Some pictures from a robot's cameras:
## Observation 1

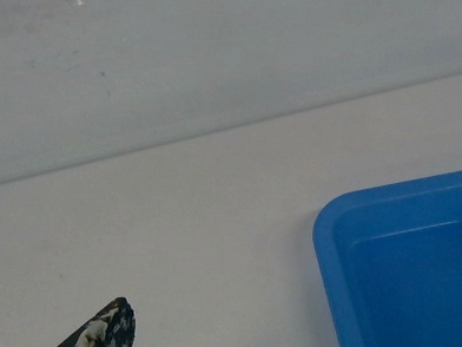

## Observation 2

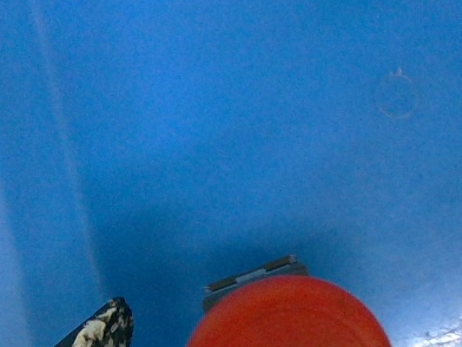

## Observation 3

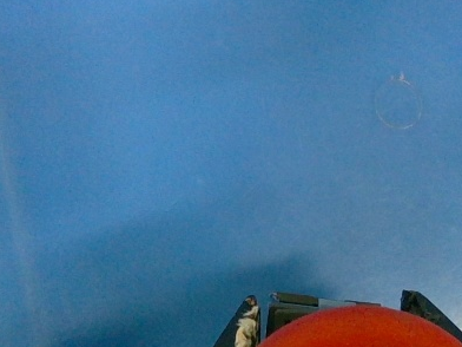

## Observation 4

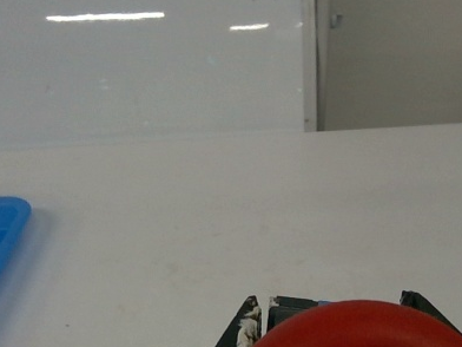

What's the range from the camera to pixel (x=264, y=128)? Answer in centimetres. About 70.4 cm from the camera.
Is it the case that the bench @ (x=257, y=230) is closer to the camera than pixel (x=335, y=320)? No
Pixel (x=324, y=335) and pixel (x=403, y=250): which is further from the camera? It would be pixel (x=403, y=250).
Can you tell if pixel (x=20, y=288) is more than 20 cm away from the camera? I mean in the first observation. Yes
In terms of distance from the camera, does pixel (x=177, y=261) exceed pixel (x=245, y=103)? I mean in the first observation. No
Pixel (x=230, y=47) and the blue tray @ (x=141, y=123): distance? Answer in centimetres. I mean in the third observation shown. I'd say 3.3 cm.
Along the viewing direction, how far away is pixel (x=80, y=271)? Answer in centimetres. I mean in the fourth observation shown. Roughly 49.3 cm from the viewpoint.
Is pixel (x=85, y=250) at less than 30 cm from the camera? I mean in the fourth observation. No
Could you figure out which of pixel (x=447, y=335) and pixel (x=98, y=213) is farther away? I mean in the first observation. Pixel (x=98, y=213), I'd say.
